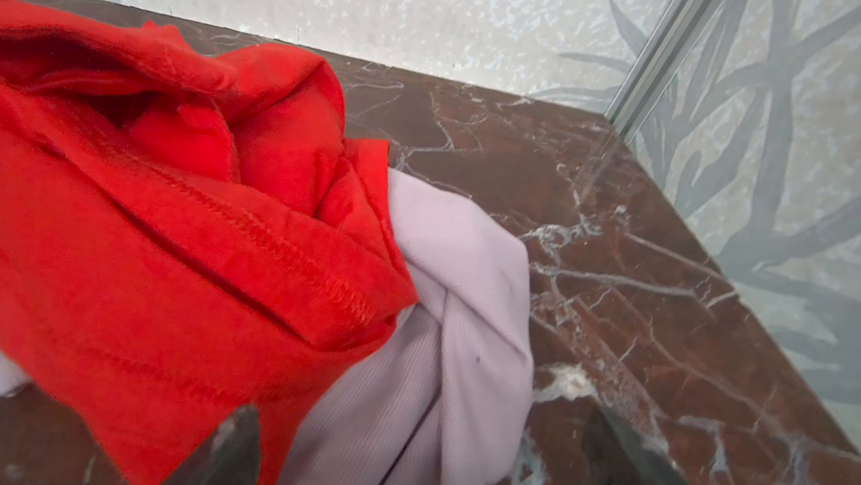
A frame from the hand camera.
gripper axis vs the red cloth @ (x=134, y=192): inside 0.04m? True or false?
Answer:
False.
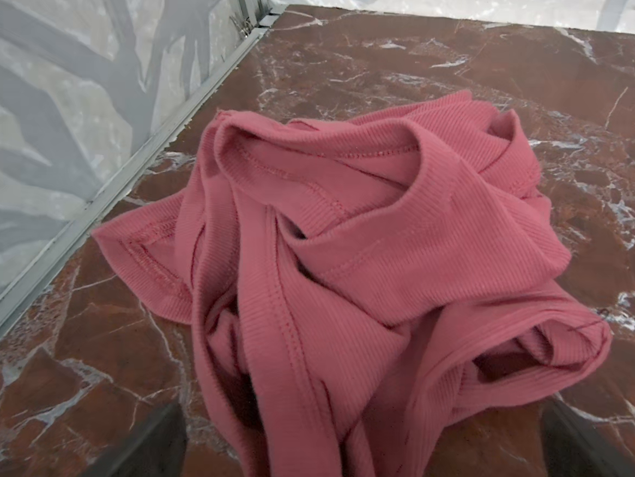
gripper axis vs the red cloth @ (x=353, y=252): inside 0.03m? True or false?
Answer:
True.
